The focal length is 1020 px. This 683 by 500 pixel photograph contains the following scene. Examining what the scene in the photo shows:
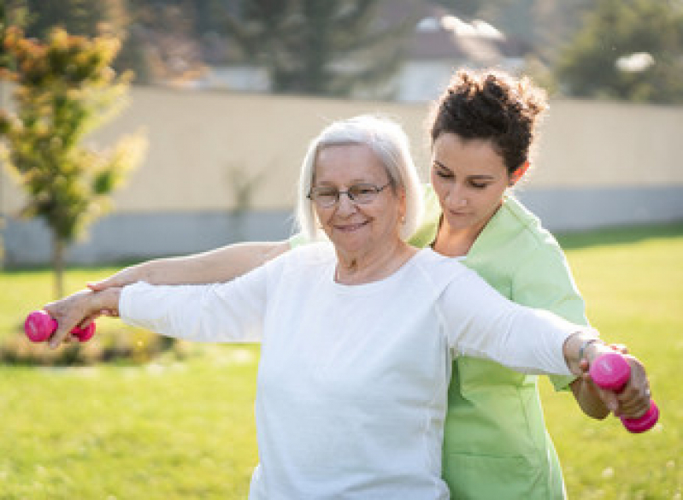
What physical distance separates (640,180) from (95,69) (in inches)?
878

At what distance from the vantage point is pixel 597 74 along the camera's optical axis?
1075 inches

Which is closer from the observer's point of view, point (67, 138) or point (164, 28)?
point (67, 138)

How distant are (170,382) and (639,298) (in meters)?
7.35

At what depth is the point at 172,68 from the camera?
69.8ft

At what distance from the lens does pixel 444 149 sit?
2.84m

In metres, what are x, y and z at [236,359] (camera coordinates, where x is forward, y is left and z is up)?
(9.22, 0.95, -0.98)

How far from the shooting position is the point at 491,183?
2834mm

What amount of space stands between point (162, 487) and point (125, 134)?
15.2 metres

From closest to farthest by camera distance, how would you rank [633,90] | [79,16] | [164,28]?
[79,16], [164,28], [633,90]

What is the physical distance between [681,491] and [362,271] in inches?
119

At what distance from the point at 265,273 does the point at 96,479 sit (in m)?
2.92

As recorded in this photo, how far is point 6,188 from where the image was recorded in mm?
18359

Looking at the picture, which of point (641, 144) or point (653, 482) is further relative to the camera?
point (641, 144)

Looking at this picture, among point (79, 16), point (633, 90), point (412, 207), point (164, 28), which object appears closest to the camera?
point (412, 207)

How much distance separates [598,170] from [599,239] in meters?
5.12

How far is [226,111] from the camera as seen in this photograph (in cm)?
2145

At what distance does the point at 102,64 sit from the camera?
9938mm

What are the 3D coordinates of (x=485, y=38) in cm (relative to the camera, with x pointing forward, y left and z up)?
(561, -79, 116)

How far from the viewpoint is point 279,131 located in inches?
878

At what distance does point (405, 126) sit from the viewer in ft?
10.3

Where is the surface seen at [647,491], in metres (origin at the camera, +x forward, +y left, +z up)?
(5.16, -1.54, -1.21)

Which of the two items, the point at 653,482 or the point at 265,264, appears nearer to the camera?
the point at 265,264
